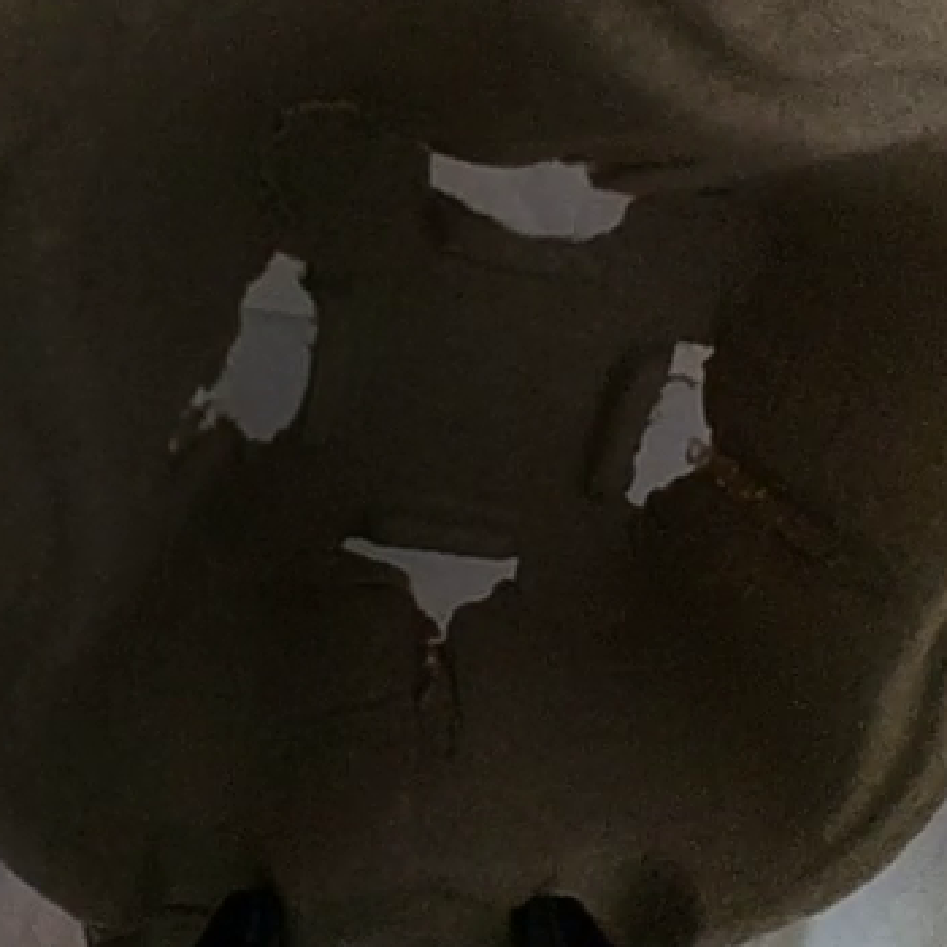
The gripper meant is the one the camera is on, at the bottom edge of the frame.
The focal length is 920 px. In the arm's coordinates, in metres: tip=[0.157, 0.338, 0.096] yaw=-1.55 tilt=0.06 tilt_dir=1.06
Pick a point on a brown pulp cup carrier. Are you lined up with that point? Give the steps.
Brown pulp cup carrier: pixel (726, 688)
Going straight down, the gripper lands at: (415, 945)
Offset right in the picture ≈ 0.040 m
Offset up in the picture ≈ 0.013 m
Picture right, in the arm's axes = (cos(yaw), sin(yaw)) = (cos(-1.55), sin(-1.55)) = (0.021, -1.000)
Picture up, in the arm's axes = (-sin(yaw), cos(yaw)) = (1.000, 0.021)
Move = offset right × picture right + offset up × picture up = 0.040 × (0.021, -1.000) + 0.013 × (1.000, 0.021) = (0.014, -0.040) m
New position = tip + move = (0.157, 0.338) + (0.014, -0.040) = (0.171, 0.298) m
Length of the move = √(0.014² + (-0.040)²) = 0.042 m
Lined up (within 0.02 m)? 0.042 ≥ 0.02, so no
